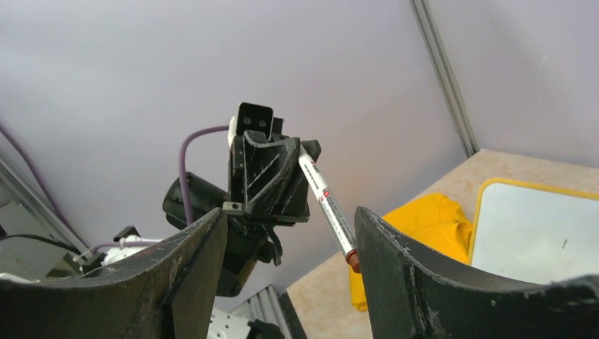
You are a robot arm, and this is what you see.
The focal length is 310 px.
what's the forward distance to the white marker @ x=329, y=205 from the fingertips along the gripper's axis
14 mm

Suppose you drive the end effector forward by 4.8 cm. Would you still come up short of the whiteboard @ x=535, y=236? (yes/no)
yes

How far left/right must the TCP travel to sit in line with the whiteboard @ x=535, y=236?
270 mm right

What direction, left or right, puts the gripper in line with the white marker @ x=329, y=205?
right

